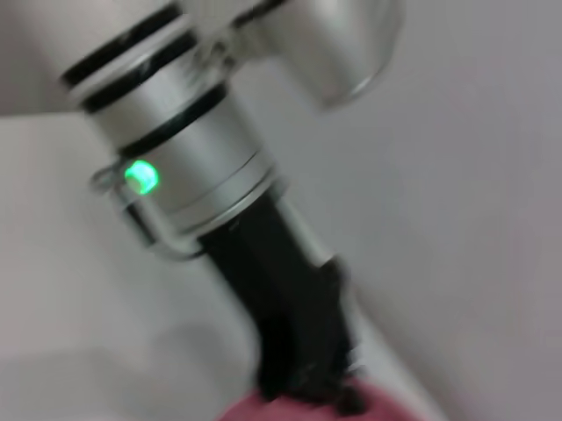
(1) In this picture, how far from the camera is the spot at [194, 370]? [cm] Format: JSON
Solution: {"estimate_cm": 46.2}
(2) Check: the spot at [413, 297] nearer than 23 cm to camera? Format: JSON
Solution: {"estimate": false}
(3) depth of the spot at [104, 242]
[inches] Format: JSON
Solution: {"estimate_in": 21.7}
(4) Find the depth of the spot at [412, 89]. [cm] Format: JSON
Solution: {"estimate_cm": 46.4}
